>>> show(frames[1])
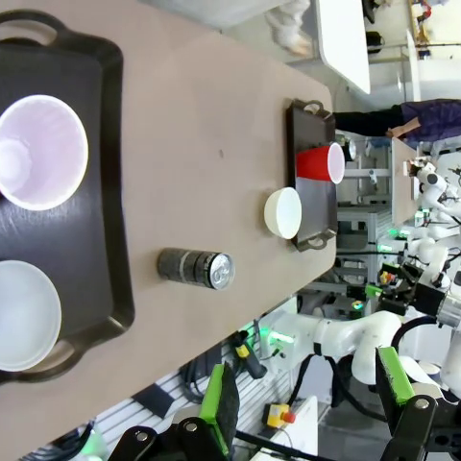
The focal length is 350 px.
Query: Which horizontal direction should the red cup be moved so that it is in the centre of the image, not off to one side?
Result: left
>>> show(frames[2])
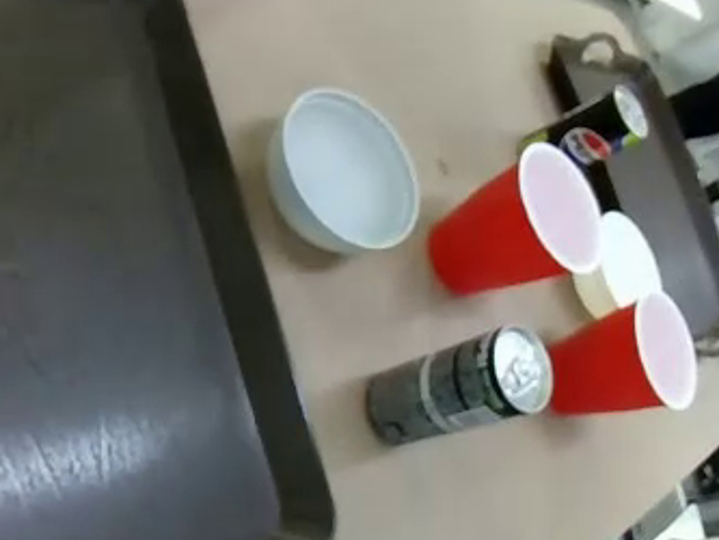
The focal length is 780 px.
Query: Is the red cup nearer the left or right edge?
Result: right
